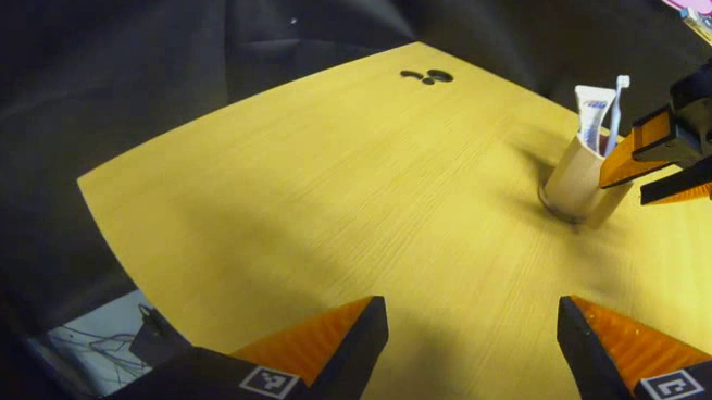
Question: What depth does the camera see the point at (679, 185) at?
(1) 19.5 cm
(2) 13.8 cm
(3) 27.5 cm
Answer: (1)

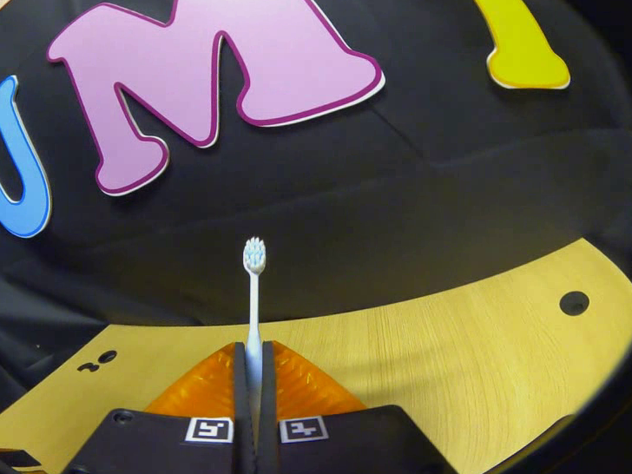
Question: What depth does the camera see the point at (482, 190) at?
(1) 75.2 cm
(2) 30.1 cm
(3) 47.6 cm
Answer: (2)

